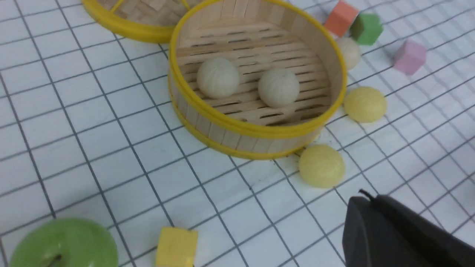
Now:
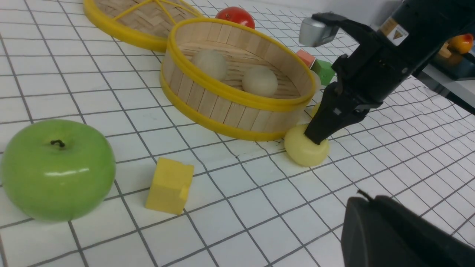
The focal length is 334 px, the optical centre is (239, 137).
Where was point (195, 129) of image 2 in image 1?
[207, 155]
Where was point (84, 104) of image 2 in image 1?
[90, 147]
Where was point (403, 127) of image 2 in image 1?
[460, 96]
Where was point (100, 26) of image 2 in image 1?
[99, 23]
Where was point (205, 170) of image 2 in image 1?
[215, 213]
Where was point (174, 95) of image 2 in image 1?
[183, 117]
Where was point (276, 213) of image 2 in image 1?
[289, 256]
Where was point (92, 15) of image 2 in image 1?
[89, 10]
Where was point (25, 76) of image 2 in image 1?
[29, 121]
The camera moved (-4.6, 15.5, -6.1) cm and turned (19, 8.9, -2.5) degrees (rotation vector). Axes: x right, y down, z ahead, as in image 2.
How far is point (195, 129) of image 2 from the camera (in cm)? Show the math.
Match in image 1: (207, 155)
Lens distortion: small
With the camera's turn undone = (207, 155) rotated by (-19, -8.9, 2.5) degrees = (145, 272)
Parallax in y = 272 - 129 = 143 px
Pixels from centre = 272 - 137 = 135 px
Depth = (focal length * move down - pixels from centre * move ahead) / parallax = (334 * 15.5 - 135 * (-6.1)) / 143 = (5177 - (-823.5)) / 143 = 6000.5 / 143 = 42.0 cm
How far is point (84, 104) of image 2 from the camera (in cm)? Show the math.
Match in image 1: (90, 147)
Lens distortion: small
With the camera's turn undone = (90, 147) rotated by (-19, -8.9, 2.5) degrees = (6, 261)
Parallax in y = 261 - 104 = 157 px
Pixels from centre = 261 - 137 = 124 px
Depth = (focal length * move down - pixels from centre * move ahead) / parallax = (334 * 15.5 - 124 * (-6.1)) / 157 = (5177 - (-756.4)) / 157 = 5933.4 / 157 = 37.8 cm
